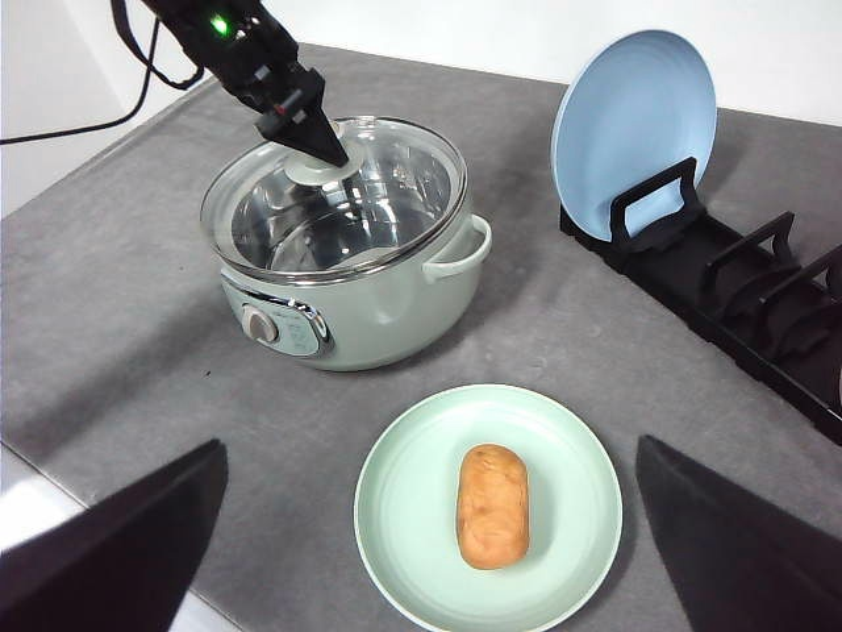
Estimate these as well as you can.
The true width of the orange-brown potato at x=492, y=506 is 1.9 in.
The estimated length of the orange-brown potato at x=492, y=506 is 3.4 in.
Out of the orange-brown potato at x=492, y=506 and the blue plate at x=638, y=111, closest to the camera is the orange-brown potato.
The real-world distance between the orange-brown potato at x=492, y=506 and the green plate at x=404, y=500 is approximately 3.5 in.
